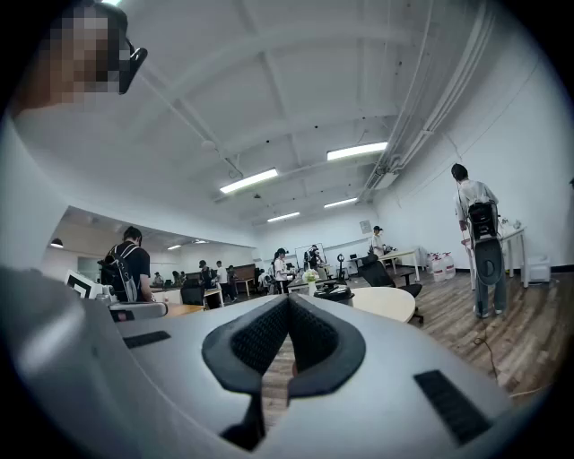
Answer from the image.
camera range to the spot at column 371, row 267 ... 2004 mm
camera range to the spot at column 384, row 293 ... 1011 mm
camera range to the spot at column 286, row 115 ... 2099 mm
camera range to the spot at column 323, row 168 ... 3498 mm
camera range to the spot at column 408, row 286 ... 1485 mm
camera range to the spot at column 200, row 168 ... 2775 mm
